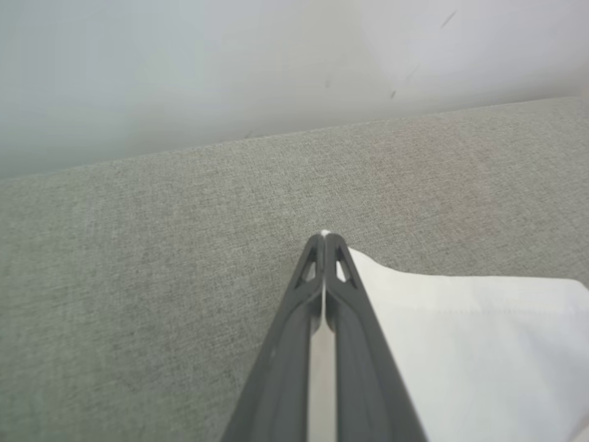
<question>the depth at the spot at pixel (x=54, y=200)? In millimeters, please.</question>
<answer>135 millimeters</answer>
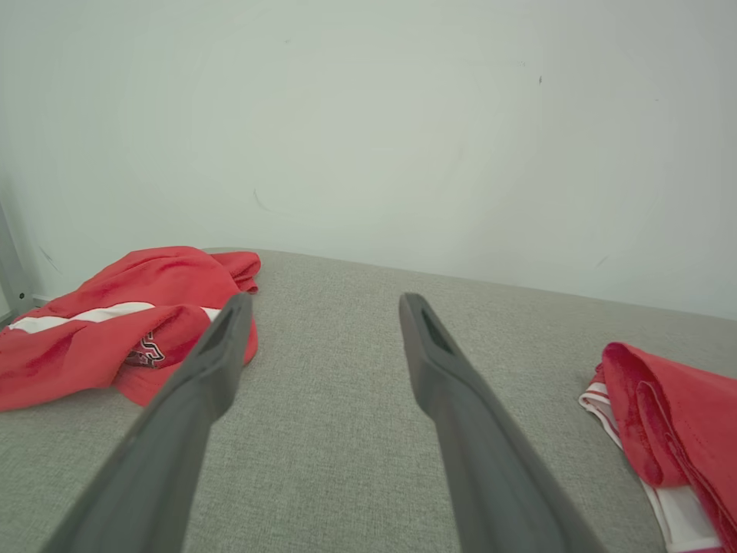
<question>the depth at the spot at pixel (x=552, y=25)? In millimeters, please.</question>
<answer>492 millimeters</answer>
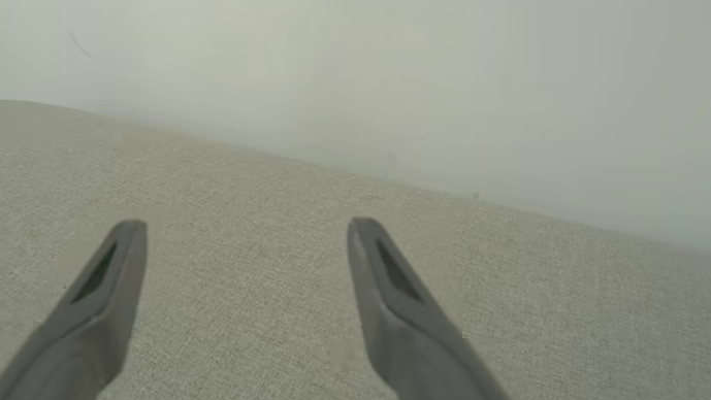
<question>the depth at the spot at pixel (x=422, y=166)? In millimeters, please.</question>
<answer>525 millimeters</answer>
